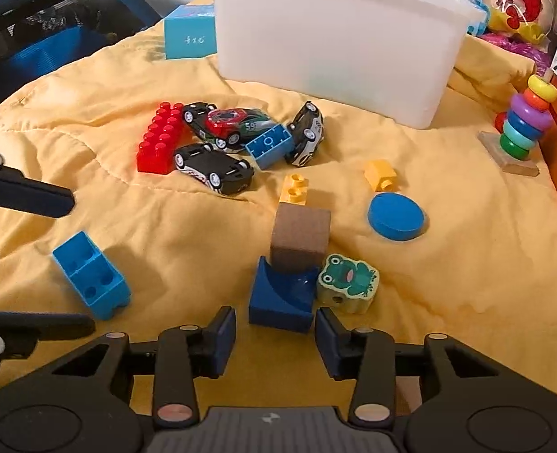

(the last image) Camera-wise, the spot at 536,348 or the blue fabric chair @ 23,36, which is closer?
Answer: spot at 536,348
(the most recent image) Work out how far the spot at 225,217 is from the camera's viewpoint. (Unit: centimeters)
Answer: 21.1
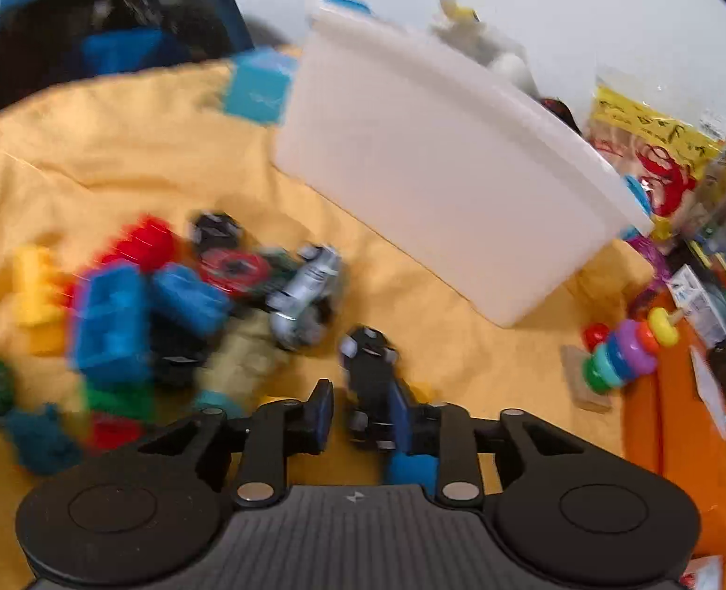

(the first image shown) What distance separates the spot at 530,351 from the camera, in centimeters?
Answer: 14.7
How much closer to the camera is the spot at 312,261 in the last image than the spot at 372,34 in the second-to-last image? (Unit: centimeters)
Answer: 6.9
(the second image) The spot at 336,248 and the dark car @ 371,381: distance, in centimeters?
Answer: 10.6
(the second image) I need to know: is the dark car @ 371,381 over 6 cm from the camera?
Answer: Yes.
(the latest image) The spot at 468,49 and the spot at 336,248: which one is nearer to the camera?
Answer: spot at 336,248
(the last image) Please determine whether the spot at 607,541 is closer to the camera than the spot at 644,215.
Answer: Yes.
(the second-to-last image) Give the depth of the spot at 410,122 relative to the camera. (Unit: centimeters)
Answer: 30.6
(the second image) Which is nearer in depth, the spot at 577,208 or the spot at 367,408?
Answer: spot at 367,408
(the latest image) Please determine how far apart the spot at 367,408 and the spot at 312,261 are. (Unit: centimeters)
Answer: 8.4
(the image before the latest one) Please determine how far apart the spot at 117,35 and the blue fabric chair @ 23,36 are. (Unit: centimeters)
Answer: 34.5
